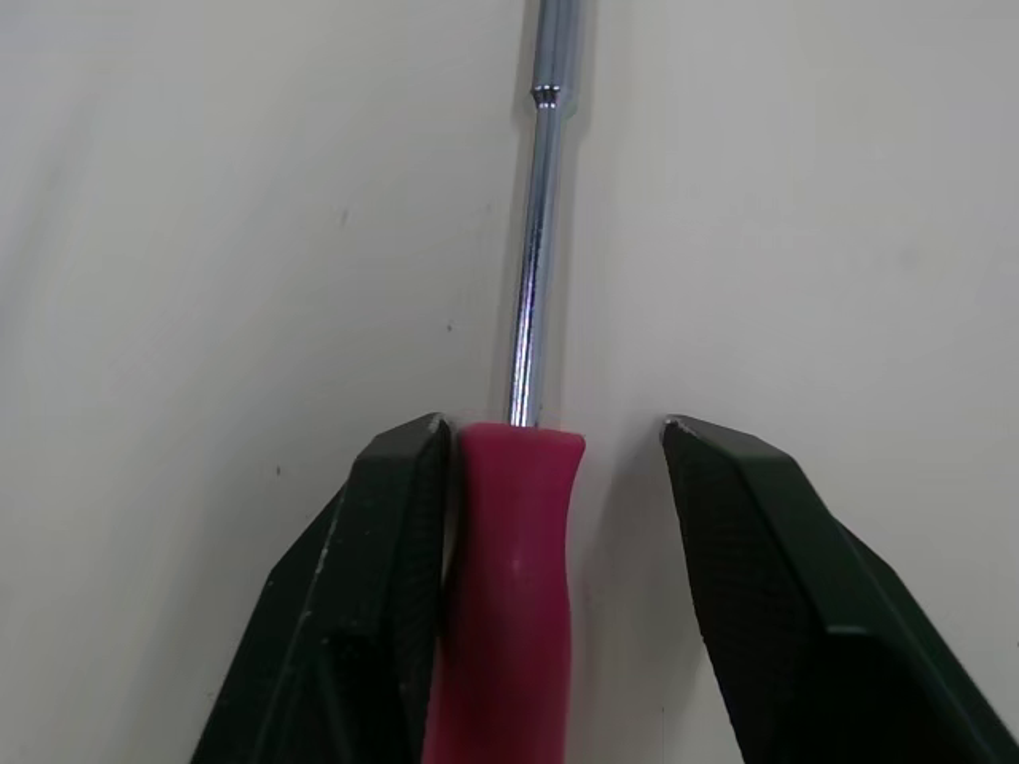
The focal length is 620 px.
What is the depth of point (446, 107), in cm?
10.8
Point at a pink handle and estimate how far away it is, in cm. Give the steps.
Pixel: (500, 691)
Edge pixels: (450, 592), (567, 603)
Size in pixels = sqrt((567 - 450)^2 + (603 - 592)^2) = 118 px
Real size ≈ 1.8 cm
Depth = focal length * real size / size in pixels = 620 * 1.8 / 118 = 9.5 cm
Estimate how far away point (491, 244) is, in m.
0.104
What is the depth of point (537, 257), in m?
0.101
